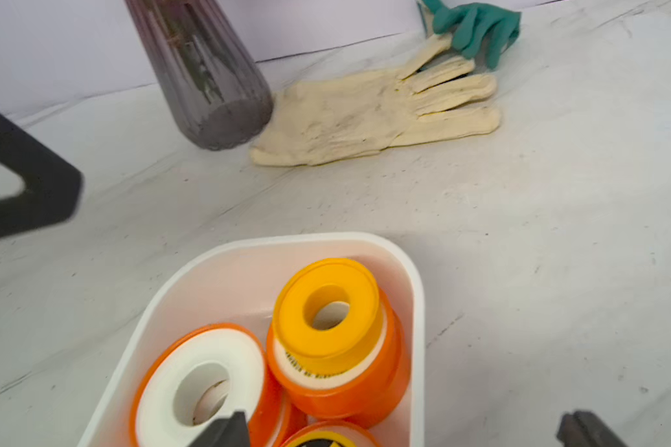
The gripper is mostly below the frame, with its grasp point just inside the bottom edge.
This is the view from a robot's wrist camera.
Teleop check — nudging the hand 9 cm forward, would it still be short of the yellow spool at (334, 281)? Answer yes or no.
Yes.

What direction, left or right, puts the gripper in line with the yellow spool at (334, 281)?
left

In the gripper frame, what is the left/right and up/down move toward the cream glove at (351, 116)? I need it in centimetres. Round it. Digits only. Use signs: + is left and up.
5, -5

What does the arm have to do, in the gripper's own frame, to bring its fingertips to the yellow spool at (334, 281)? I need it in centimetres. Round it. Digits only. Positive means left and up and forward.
4, -6, 13

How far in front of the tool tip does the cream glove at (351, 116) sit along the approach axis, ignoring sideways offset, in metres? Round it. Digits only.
0.37

